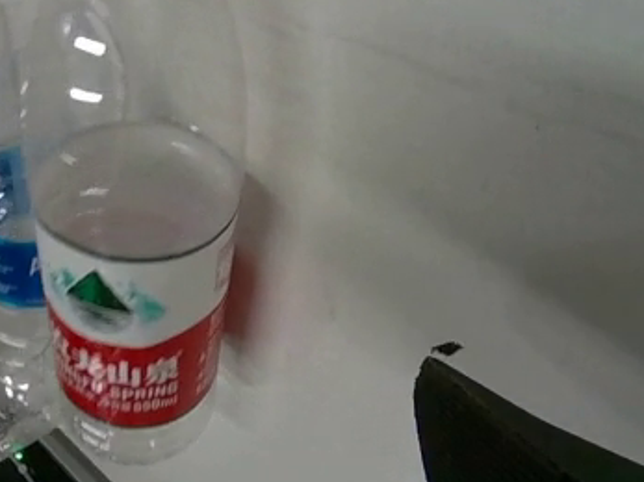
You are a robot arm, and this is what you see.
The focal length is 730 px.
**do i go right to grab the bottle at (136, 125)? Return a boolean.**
False

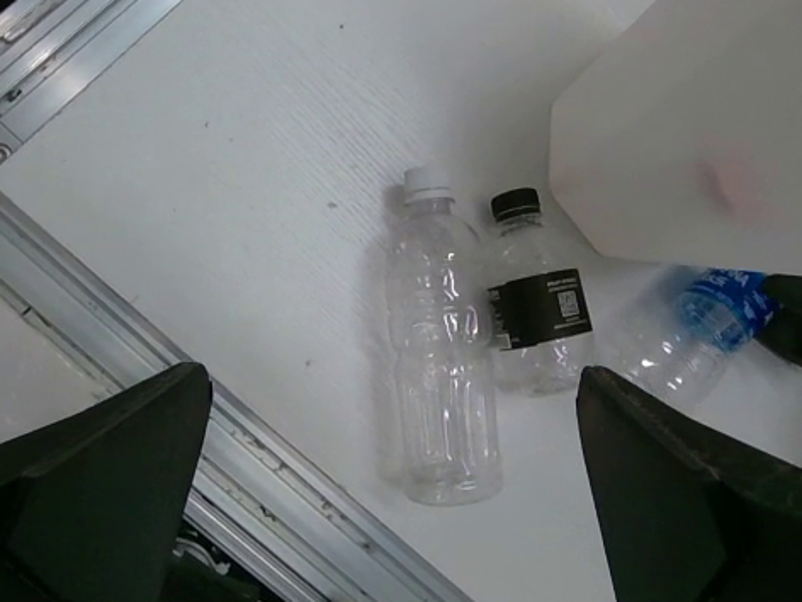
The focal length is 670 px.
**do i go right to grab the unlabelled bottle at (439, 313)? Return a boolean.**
True

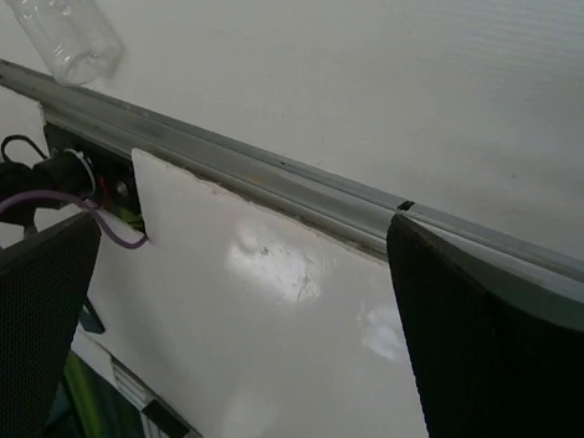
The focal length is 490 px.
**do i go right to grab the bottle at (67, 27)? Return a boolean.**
False

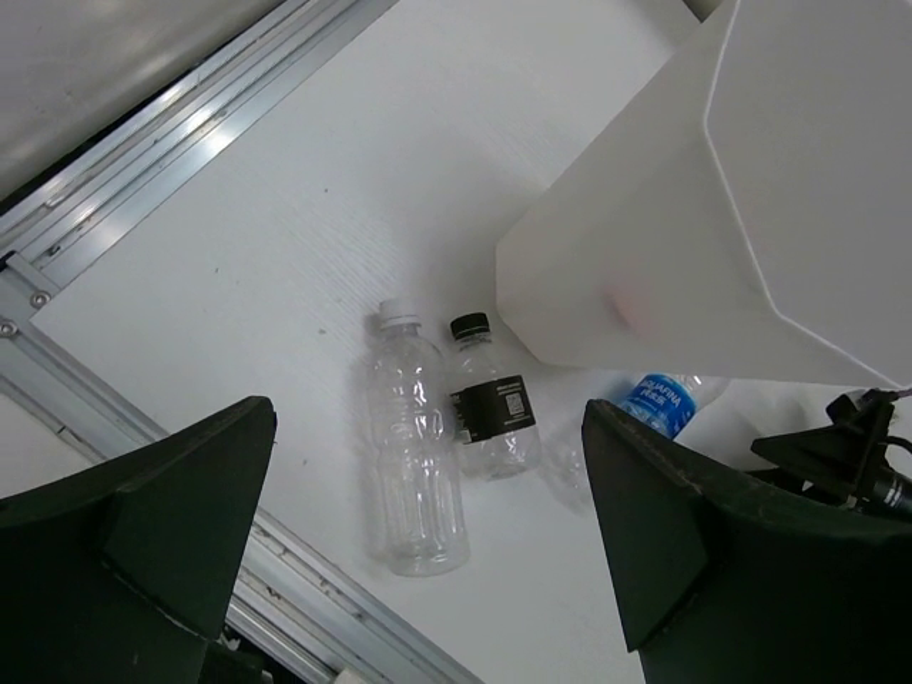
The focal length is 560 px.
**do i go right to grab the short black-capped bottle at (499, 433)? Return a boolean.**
True

